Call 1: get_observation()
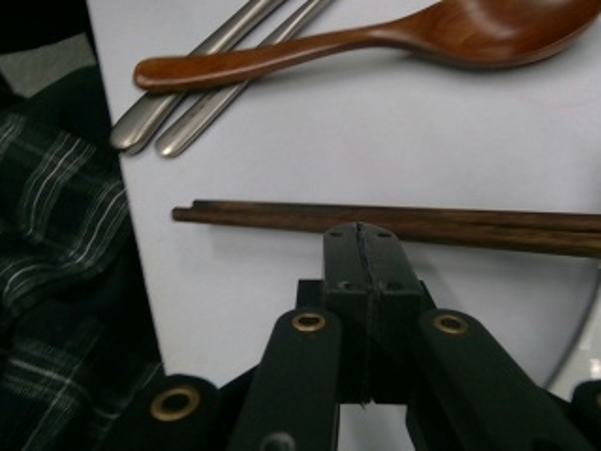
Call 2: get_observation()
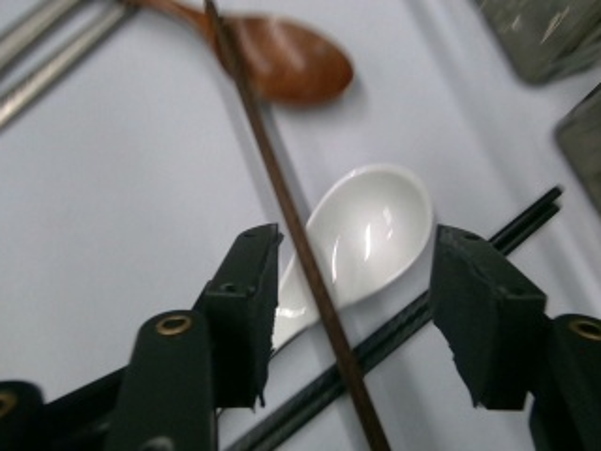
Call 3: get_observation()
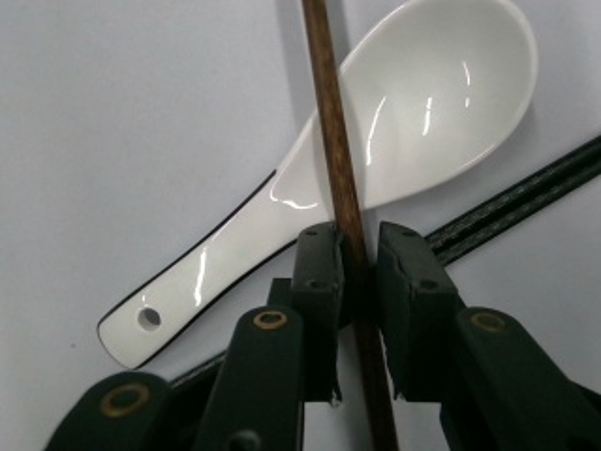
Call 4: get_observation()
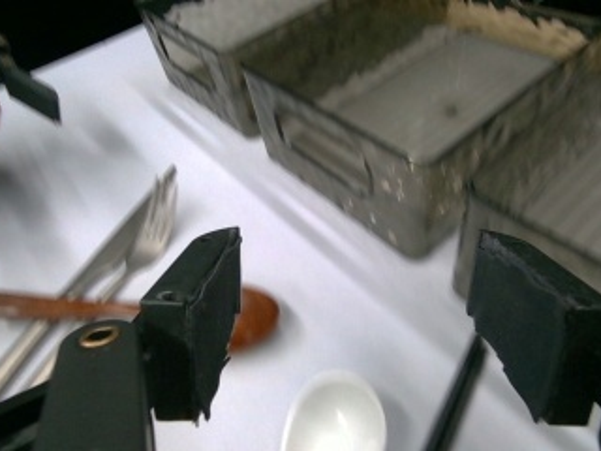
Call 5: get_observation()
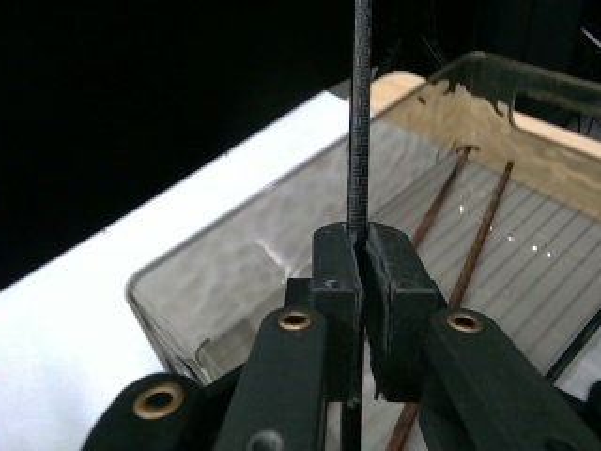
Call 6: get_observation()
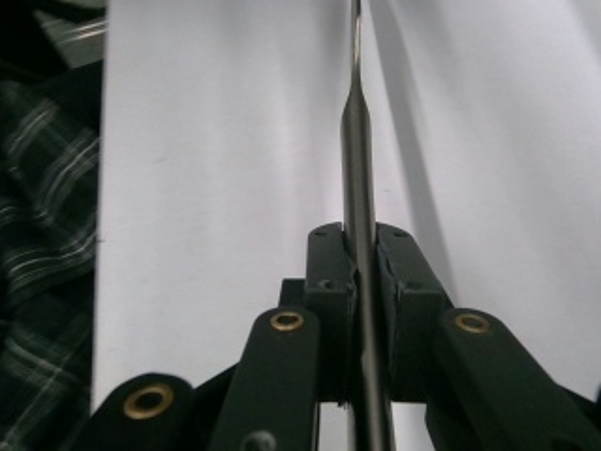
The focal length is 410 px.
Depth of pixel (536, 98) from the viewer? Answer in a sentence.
In this image, the depth of pixel (536, 98) is roughly 16.7 cm.

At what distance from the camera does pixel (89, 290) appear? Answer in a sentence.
The picture puts pixel (89, 290) at a depth of 27.6 cm.

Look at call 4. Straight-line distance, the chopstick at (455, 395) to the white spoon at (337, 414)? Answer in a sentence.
From the chopstick at (455, 395) to the white spoon at (337, 414) it is 5.5 cm.

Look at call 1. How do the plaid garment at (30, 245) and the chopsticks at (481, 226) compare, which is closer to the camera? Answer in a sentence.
In the depth comparison of the plaid garment at (30, 245) and the chopsticks at (481, 226), the closer one is the chopsticks.

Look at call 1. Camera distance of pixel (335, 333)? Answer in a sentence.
Pixel (335, 333) lies at roughly 6.3 cm from the camera.

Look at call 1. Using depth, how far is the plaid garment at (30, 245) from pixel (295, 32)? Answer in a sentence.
The estimated distance from pixel (295, 32) to the plaid garment at (30, 245) is 20.0 cm.

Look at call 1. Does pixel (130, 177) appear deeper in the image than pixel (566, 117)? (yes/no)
Yes

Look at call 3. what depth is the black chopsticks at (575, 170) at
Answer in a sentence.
The distance between the lens and the black chopsticks at (575, 170) is 10.8 cm.

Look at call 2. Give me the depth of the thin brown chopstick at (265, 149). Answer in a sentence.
Along the camera's viewing axis, the thin brown chopstick at (265, 149) is 17.7 cm out.

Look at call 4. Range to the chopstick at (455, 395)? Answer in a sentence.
The camera is separated from the chopstick at (455, 395) by 18.1 cm.

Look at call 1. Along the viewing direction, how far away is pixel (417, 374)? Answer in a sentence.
The depth of pixel (417, 374) is 6.8 cm.

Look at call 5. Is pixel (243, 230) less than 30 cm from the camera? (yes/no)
Yes

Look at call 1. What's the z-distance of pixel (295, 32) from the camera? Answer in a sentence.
From where the picture was taken, pixel (295, 32) is about 18.3 cm away.

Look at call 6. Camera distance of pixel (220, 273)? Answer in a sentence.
From the lens, pixel (220, 273) is about 16.9 cm away.

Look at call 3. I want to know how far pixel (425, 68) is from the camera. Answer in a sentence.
The estimated depth of pixel (425, 68) from the camera is 9.7 cm.

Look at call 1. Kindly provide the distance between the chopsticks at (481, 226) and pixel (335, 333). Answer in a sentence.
Between the chopsticks at (481, 226) and pixel (335, 333), the distance is 6.5 cm.

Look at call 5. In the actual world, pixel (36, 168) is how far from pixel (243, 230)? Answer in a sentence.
The Euclidean distance from pixel (36, 168) to pixel (243, 230) measures 51.1 cm.

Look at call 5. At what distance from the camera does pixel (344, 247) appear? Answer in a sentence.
The distance from the camera to pixel (344, 247) comes out to 9.2 cm.

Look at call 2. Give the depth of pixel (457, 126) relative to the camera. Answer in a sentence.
In camera coordinates, pixel (457, 126) has a depth of 18.1 cm.

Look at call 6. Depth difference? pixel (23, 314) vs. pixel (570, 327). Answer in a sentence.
Measured from the camera, pixel (23, 314) sits behind pixel (570, 327) by 12.1 cm.

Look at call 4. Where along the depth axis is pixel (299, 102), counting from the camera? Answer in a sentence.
Measured from the camera, pixel (299, 102) is 22.3 cm away.

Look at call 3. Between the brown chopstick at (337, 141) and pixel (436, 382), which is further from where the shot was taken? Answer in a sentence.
Comparing the brown chopstick at (337, 141) and pixel (436, 382), the more distant object is the brown chopstick at (337, 141).

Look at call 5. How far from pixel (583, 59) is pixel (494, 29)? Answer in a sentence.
As the crow flies, pixel (494, 29) to pixel (583, 59) is 26.4 cm.

